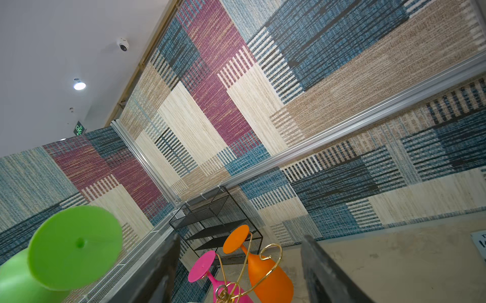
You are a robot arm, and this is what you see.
How much reach is still needed along the approach axis to get level with the orange cup at (274, 291) (meters)? 0.139m
Which way, and how far, should the hand shift sideways to be centered on the orange cup at (274, 291) (meters)? 0.076m right
